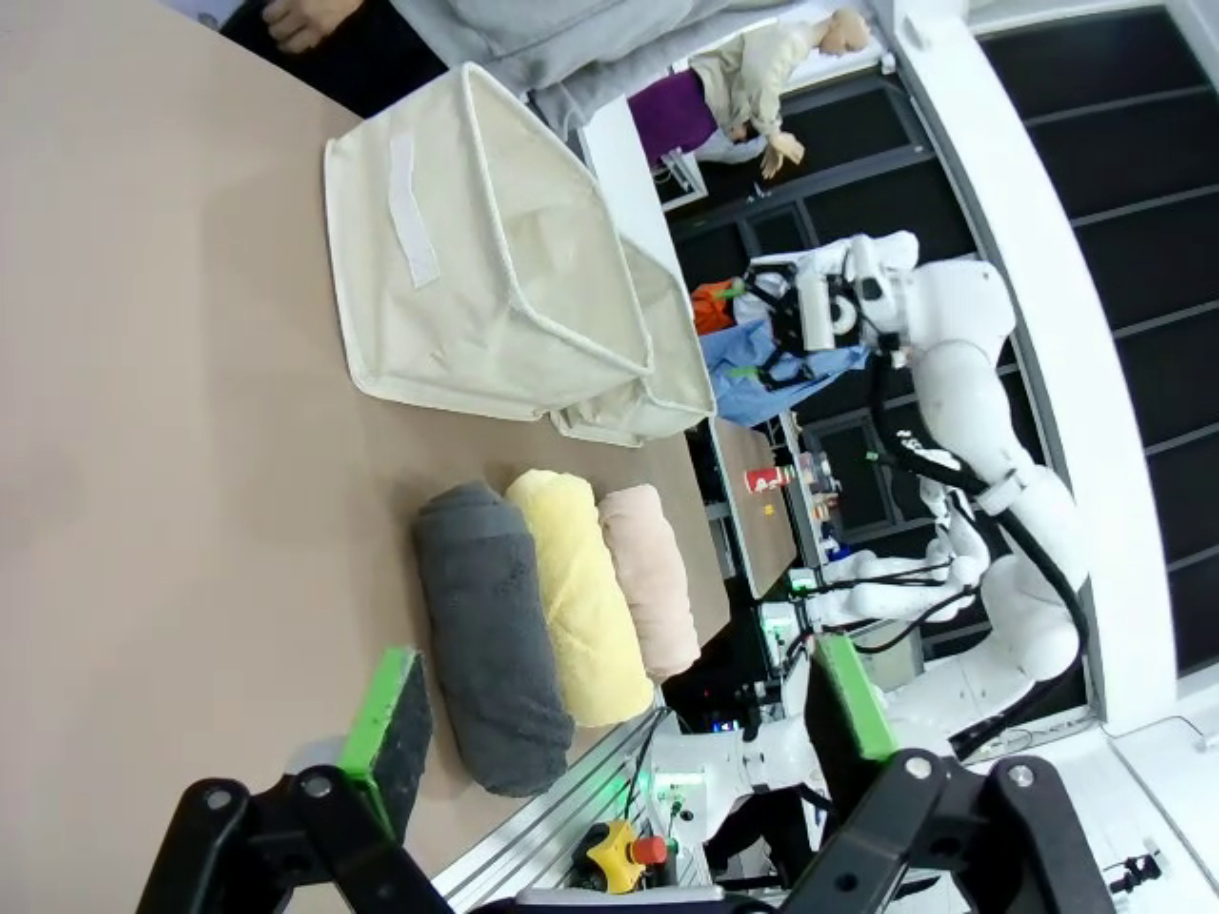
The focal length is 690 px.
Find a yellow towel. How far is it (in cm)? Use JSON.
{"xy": [602, 680], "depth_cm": 54.8}
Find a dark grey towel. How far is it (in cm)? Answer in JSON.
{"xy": [492, 657], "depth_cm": 42.5}
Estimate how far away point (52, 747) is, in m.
0.194
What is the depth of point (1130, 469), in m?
3.203
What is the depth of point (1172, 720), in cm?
291.0
